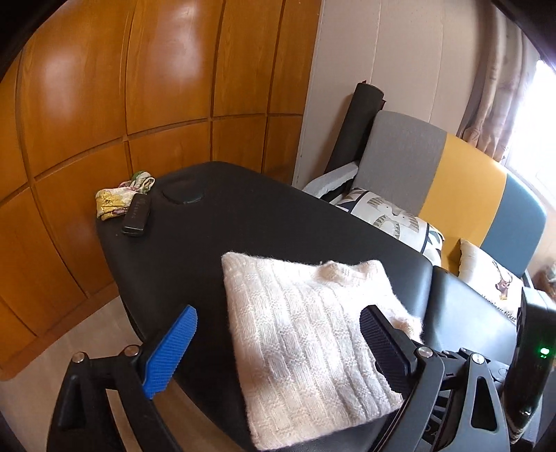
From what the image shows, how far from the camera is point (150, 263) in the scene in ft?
1.13

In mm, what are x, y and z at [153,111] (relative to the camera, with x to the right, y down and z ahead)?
(-429, -456, 540)

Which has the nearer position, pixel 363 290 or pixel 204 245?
pixel 363 290

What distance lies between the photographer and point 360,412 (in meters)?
0.16

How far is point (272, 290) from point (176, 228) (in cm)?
28.5

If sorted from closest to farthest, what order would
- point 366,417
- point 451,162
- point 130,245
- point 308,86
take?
point 366,417 → point 130,245 → point 451,162 → point 308,86

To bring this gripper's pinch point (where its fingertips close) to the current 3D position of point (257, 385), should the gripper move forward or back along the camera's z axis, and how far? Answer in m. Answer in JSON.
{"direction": "forward", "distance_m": 0.051}

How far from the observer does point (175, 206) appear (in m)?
0.49

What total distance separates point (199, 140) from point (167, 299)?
2.357ft

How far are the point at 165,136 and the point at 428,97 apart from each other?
1.31 metres

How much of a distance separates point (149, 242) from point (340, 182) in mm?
727

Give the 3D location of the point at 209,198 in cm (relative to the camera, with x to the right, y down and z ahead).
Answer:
(-18.1, -12.1, 54.0)

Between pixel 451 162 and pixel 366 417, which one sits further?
pixel 451 162

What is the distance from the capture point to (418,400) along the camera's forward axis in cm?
4.3

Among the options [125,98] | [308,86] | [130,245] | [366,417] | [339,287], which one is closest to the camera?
[366,417]

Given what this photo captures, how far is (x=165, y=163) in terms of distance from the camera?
27.44 inches

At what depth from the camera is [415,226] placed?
0.72 meters

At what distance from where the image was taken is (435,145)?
0.71 metres

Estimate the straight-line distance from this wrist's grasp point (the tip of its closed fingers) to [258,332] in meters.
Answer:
0.11

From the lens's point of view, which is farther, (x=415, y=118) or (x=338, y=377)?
(x=415, y=118)

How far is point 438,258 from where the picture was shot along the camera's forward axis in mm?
637

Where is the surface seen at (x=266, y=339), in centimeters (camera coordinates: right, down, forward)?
(-1.2, 10.2, 21.1)

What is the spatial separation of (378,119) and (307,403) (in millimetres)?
1139

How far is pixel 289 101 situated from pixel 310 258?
43.87 inches

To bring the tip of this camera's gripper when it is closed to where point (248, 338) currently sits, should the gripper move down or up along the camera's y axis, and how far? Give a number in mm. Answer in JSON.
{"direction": "down", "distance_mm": 68}

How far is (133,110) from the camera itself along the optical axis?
0.48 metres

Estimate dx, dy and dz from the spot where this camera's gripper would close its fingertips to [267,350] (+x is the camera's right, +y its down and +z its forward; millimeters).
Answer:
(-10, 76, 72)
